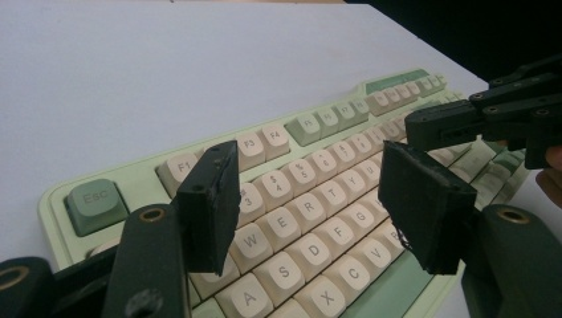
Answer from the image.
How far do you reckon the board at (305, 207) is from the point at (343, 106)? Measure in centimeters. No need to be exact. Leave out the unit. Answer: 9
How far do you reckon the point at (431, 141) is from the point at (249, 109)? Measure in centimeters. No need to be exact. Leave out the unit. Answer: 14
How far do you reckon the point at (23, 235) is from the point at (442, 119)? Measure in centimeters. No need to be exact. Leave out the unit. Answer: 23
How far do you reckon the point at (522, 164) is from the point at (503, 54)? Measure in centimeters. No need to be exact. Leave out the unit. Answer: 38
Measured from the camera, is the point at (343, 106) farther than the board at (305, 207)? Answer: yes
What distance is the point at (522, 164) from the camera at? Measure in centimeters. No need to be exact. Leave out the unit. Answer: 26
